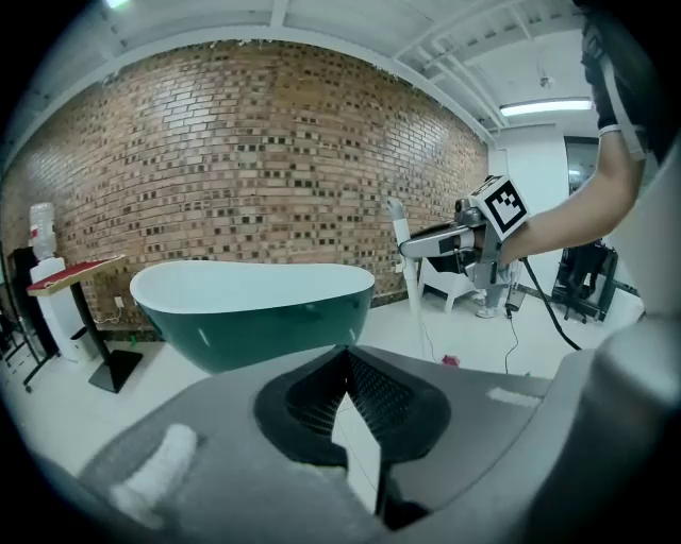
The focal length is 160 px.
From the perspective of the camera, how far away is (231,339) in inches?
18.20

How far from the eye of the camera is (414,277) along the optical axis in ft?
0.81

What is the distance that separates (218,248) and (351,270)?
946mm

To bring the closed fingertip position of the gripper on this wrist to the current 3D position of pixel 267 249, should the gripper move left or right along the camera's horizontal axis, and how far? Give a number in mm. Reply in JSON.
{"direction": "left", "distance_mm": 533}

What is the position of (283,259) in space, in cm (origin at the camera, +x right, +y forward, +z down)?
(-43.1, 111.9, -5.6)

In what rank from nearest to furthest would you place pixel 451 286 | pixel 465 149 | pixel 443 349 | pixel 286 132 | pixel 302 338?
pixel 302 338 → pixel 286 132 → pixel 443 349 → pixel 451 286 → pixel 465 149

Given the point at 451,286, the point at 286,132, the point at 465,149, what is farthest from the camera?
the point at 465,149

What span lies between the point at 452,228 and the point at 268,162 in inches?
45.02

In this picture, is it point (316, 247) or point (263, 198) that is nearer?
point (263, 198)

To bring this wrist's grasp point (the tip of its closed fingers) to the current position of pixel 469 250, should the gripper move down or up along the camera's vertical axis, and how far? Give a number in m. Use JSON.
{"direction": "up", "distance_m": 0.079}

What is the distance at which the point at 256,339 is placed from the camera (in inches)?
20.42

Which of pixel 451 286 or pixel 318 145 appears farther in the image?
pixel 451 286

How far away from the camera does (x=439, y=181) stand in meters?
1.53

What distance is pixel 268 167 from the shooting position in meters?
0.90

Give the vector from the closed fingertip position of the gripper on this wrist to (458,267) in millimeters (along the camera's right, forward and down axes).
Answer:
(194, 138, -54)

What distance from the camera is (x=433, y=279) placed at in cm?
158.1

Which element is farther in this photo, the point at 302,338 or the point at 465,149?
the point at 465,149

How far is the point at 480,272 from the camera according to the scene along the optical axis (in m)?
0.20

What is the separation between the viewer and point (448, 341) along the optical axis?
3.457 ft

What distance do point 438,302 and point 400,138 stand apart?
173.1cm

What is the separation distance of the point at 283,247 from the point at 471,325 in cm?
174.0

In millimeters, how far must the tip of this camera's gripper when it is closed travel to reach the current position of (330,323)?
641

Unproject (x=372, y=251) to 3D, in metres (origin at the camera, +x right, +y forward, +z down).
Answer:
(0.266, 1.412, -0.146)

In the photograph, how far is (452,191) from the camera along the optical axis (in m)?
1.66

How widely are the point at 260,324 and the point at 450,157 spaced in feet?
8.00

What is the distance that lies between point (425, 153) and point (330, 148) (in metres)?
1.04

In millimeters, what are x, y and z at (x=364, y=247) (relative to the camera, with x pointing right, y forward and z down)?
(183, 1364, -177)
